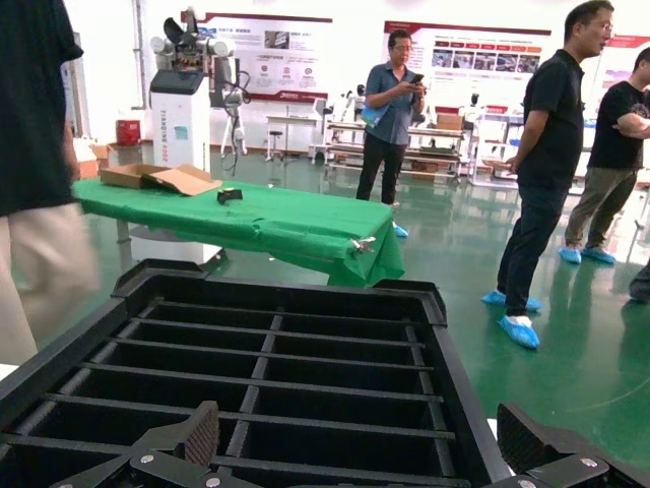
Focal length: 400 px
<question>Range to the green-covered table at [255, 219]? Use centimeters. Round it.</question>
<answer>123 centimeters</answer>
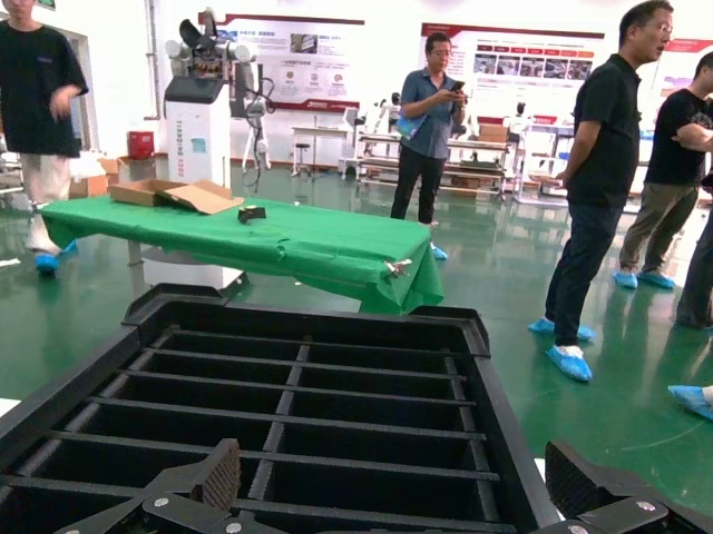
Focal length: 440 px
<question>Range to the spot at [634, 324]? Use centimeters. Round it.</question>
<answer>263 centimeters</answer>
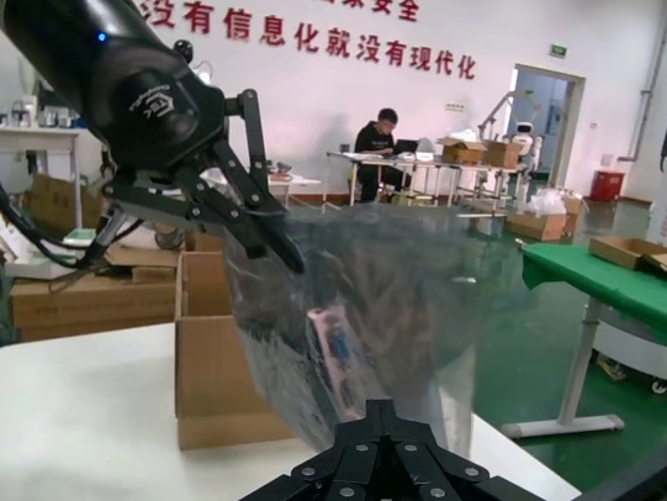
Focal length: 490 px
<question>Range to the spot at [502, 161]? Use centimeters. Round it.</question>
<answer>495 centimeters</answer>
